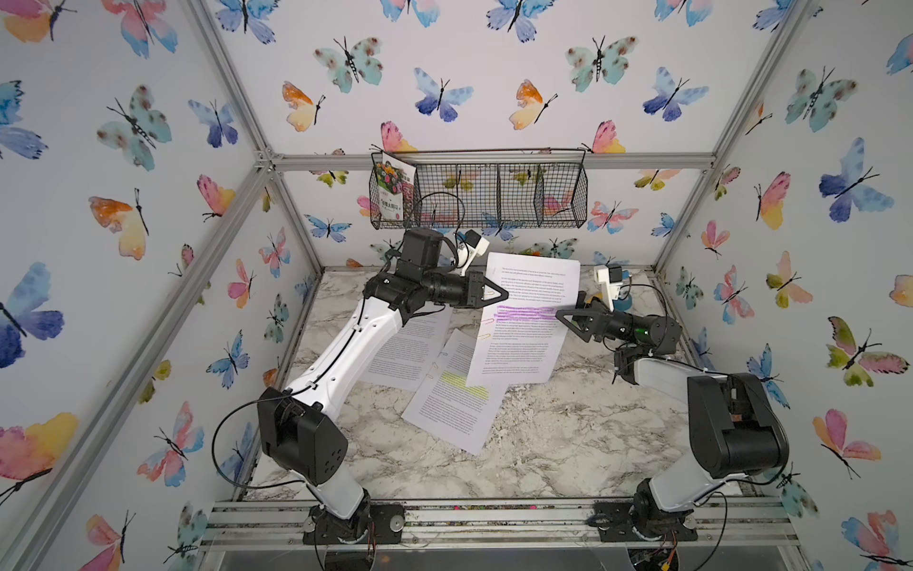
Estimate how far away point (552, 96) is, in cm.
85.3
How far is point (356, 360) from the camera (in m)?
0.486
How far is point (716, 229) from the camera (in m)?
0.986
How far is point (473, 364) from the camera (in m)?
0.745
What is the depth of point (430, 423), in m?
0.896
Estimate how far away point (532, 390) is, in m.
0.954
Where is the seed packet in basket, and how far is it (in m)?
(393, 177), 0.896 m
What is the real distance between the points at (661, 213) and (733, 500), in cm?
77.9
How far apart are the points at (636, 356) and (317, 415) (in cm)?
56.2
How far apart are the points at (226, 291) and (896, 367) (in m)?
1.273
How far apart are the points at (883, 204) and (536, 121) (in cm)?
66.1
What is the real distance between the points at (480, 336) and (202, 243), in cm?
59.9
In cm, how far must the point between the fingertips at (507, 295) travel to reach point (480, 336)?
9.6
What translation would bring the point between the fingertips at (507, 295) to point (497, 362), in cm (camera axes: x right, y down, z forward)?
-1.4, 14.3, 5.9
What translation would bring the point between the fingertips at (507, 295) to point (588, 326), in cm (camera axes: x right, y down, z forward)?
15.0, 6.0, -3.3
